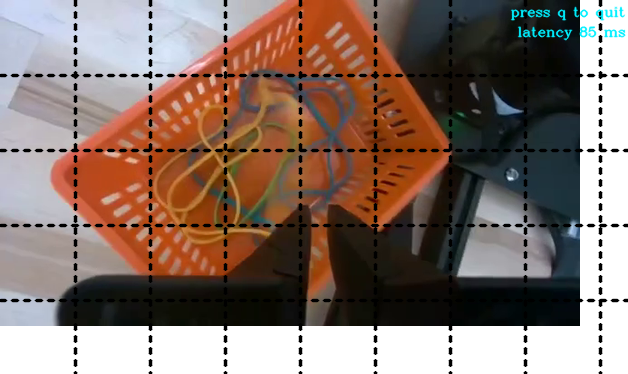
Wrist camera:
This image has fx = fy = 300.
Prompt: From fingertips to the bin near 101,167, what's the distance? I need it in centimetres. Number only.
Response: 9.8

